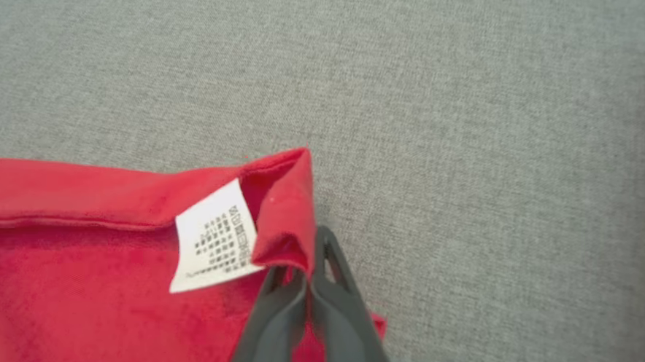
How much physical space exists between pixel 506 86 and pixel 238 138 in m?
0.11

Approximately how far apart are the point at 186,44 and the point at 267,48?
0.134 ft

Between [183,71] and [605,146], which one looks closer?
[605,146]

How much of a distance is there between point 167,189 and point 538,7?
0.577 feet

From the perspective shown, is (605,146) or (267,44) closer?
(605,146)

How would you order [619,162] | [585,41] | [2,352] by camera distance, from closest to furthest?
[2,352] < [619,162] < [585,41]

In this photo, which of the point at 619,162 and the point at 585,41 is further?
the point at 585,41

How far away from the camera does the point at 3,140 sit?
6.24 inches

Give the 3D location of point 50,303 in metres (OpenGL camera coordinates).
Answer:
(-0.098, -0.044, -0.118)

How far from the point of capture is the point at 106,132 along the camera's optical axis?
0.505ft

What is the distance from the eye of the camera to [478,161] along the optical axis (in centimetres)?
13.8

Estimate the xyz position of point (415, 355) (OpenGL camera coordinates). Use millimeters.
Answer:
(29, -54, -109)

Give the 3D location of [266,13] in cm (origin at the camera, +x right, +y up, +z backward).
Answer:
(-2.7, 8.2, -17.9)

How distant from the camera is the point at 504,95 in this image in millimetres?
151

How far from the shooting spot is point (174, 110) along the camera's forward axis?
0.513ft

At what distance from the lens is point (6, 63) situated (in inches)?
7.27

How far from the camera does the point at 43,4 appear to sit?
0.678 feet

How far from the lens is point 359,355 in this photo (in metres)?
0.06

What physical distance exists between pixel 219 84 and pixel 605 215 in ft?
0.51

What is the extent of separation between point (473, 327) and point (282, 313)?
7.2 centimetres

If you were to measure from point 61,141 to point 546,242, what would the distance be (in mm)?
198

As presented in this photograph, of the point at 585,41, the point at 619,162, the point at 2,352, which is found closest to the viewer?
the point at 2,352

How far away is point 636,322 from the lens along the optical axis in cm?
11.1
